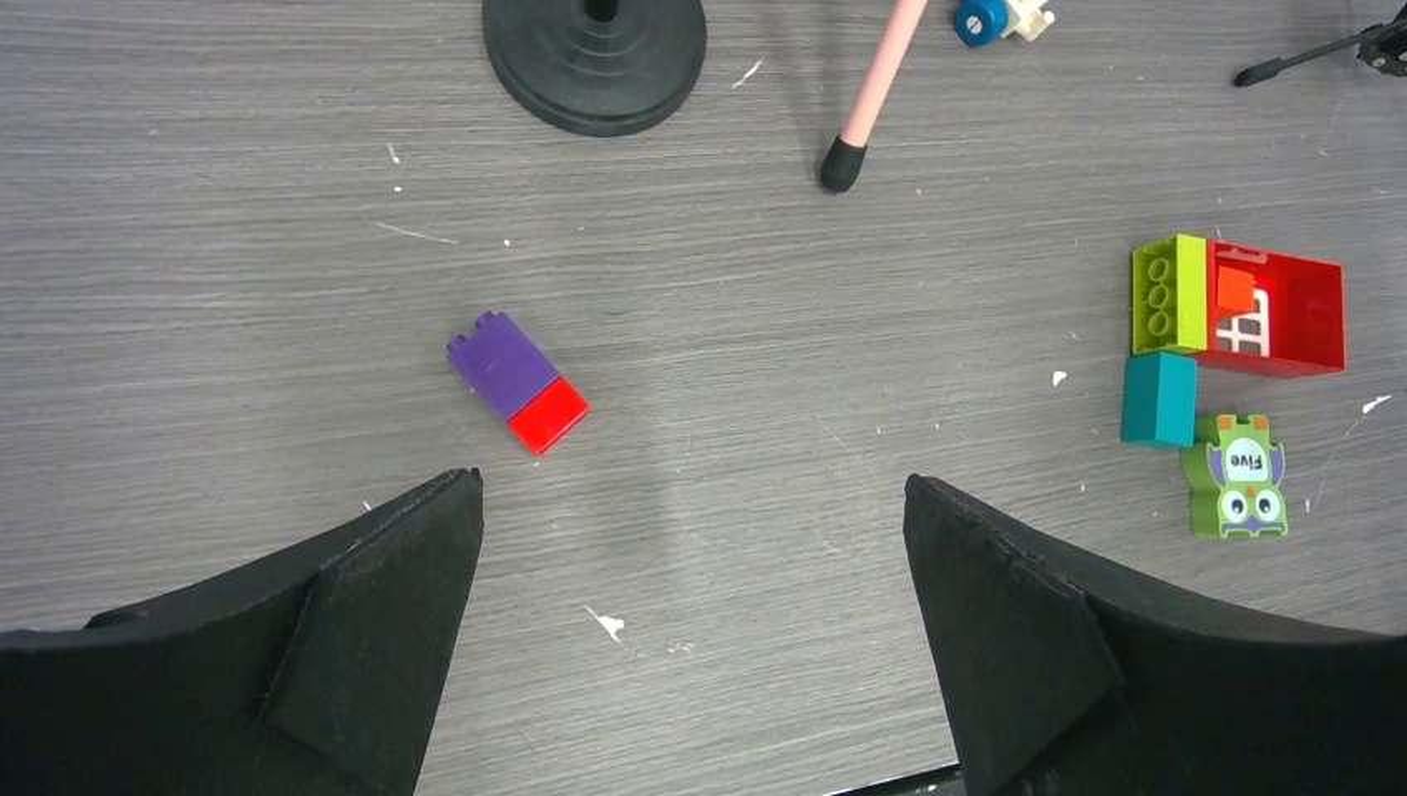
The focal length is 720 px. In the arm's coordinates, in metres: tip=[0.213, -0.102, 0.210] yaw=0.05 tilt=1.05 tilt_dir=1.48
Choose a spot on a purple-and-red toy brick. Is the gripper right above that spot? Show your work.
Purple-and-red toy brick: pixel (500, 364)
Where the gripper would land: (601, 506)
Error right in the picture ≈ -0.047 m
Error up in the picture ≈ 0.059 m
Picture right, in the arm's axes = (cos(yaw), sin(yaw)) = (cos(0.05), sin(0.05)) = (0.999, 0.050)
Picture up, in the arm's axes = (-sin(yaw), cos(yaw)) = (-0.050, 0.999)
Move = error right × picture right + error up × picture up = -0.047 × (0.999, 0.050) + 0.059 × (-0.050, 0.999) = (-0.050, 0.057) m
Target = tip + move = (0.213, -0.102) + (-0.050, 0.057) = (0.163, -0.045) m
Length of the move = √((-0.050)² + 0.057²) = 0.076 m
Lined up (within 0.02 m)? 0.076 ≥ 0.02, so no
